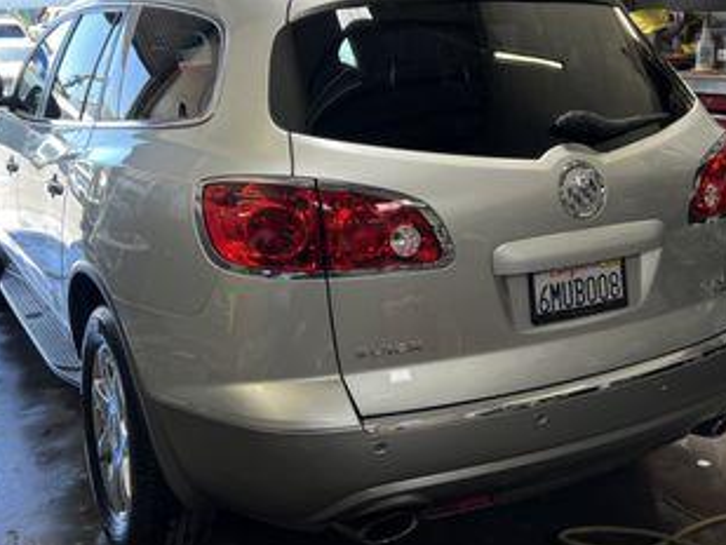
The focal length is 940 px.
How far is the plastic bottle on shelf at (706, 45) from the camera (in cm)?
460.9
